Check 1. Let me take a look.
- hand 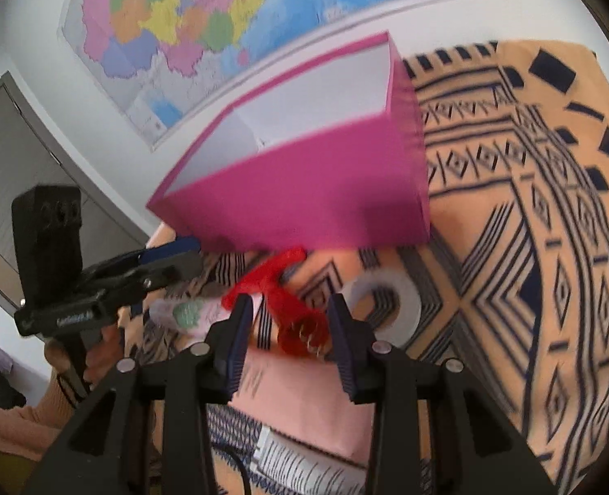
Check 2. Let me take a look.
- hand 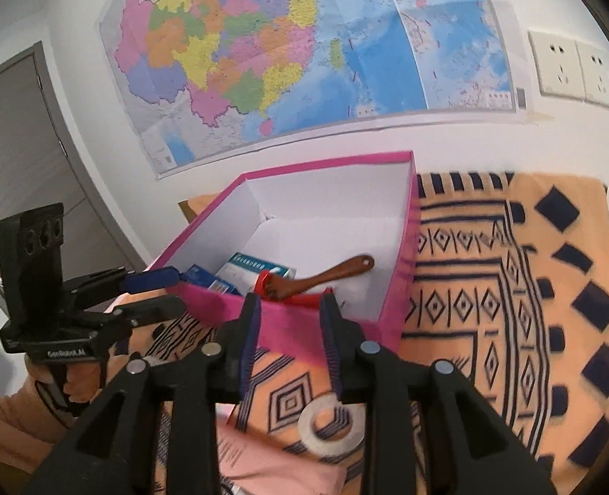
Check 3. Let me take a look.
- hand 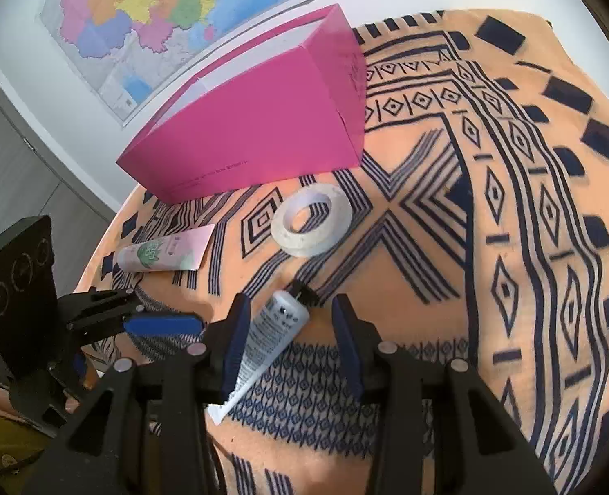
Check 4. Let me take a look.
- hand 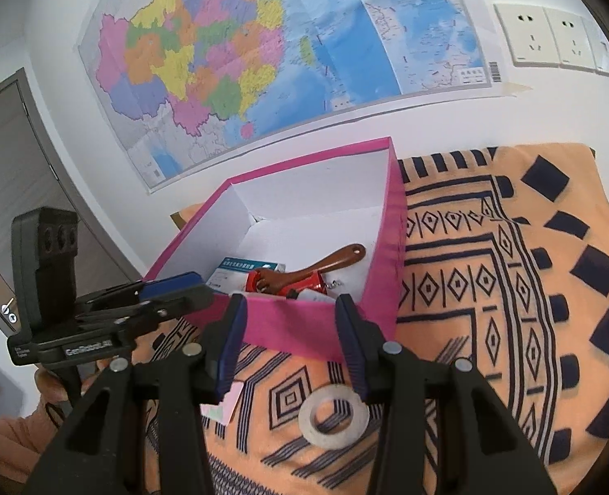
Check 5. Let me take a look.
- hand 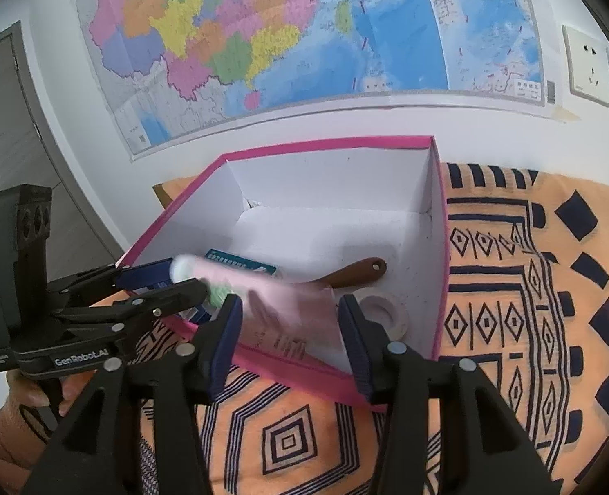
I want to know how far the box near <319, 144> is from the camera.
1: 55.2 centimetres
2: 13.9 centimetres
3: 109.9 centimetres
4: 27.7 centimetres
4
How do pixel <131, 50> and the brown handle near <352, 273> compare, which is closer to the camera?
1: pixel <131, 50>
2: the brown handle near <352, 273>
2
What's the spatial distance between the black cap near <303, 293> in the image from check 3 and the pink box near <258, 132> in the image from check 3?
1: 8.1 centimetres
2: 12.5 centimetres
2
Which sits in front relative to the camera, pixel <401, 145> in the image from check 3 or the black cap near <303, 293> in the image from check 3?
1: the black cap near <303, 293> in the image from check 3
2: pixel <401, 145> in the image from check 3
1
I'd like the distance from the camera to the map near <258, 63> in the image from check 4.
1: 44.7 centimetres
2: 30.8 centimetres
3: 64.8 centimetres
2
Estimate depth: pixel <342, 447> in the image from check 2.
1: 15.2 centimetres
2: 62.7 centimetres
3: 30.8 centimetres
1
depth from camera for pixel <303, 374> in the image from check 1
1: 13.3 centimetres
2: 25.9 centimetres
1
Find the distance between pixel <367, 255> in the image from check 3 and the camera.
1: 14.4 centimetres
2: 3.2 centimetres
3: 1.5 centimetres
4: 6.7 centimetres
1
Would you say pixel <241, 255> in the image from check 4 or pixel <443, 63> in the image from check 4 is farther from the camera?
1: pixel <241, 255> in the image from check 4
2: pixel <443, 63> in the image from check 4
1
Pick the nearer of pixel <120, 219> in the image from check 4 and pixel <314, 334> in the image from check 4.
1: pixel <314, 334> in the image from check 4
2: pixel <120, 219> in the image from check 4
1
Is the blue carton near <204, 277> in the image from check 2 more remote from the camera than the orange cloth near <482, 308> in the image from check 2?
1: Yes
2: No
1
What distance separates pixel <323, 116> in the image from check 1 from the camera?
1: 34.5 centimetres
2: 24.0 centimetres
1
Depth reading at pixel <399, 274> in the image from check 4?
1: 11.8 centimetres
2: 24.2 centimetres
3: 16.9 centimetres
2
